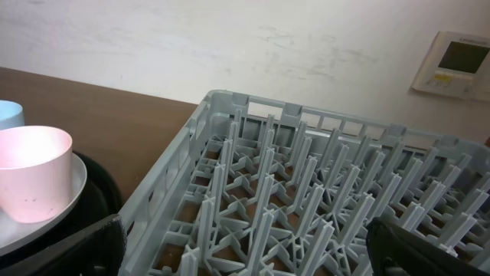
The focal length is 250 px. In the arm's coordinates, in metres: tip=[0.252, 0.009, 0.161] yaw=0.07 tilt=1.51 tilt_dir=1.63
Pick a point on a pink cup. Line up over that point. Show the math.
Pink cup: pixel (34, 146)
Going straight down, the gripper lands: below the picture
Gap right in the picture ≈ -0.219 m
Gap up in the picture ≈ 0.168 m
Picture right, in the arm's axes = (cos(yaw), sin(yaw)) = (cos(0.07), sin(0.07)) = (0.998, 0.070)
Picture up, in the arm's axes = (-sin(yaw), cos(yaw)) = (-0.070, 0.998)
Move = gap right · picture right + gap up · picture up = -0.219 · (0.998, 0.070) + 0.168 · (-0.070, 0.998) = (-0.230, 0.152) m
New position = tip + move = (0.252, 0.009) + (-0.230, 0.152) = (0.022, 0.161) m
Distance to move = √((-0.230)² + 0.152²) = 0.276 m
Lined up to begin with (within 0.02 m)? 0.276 ≥ 0.02, so no
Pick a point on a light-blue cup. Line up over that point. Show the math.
Light-blue cup: pixel (14, 118)
Going straight down, the gripper lands: below the picture
Gap right in the picture ≈ -0.252 m
Gap up in the picture ≈ 0.188 m
Picture right, in the arm's axes = (cos(yaw), sin(yaw)) = (cos(0.07), sin(0.07)) = (0.998, 0.070)
Picture up, in the arm's axes = (-sin(yaw), cos(yaw)) = (-0.070, 0.998)
Move = gap right · picture right + gap up · picture up = -0.252 · (0.998, 0.070) + 0.188 · (-0.070, 0.998) = (-0.265, 0.170) m
New position = tip + move = (0.252, 0.009) + (-0.265, 0.170) = (-0.013, 0.179) m
Distance to move = √((-0.265)² + 0.170²) = 0.315 m
Lined up to begin with (within 0.02 m)? 0.315 ≥ 0.02, so no
